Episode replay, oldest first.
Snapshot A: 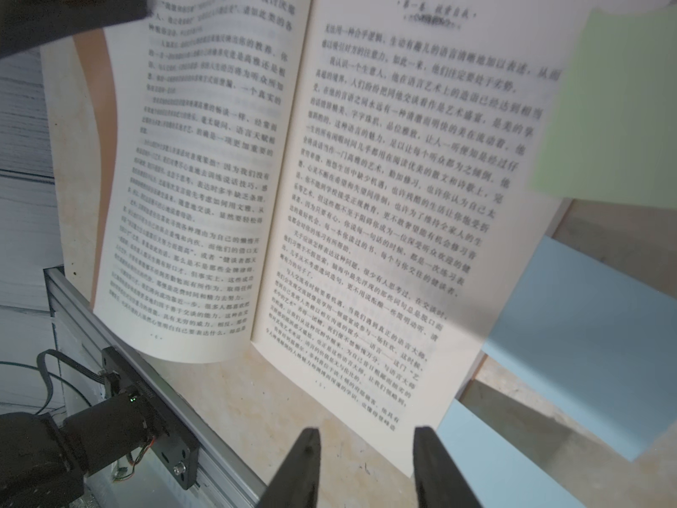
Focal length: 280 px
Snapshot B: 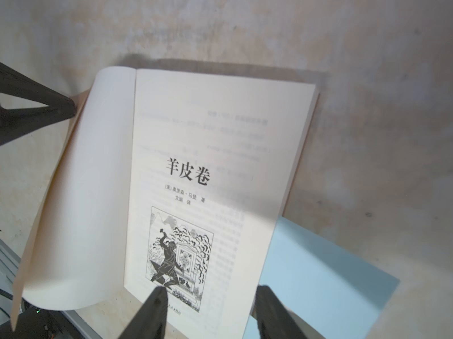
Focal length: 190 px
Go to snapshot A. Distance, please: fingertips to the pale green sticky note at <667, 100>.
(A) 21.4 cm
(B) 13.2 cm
(B) 13.2 cm

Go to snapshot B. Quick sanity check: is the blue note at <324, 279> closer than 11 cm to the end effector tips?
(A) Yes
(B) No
(A) Yes

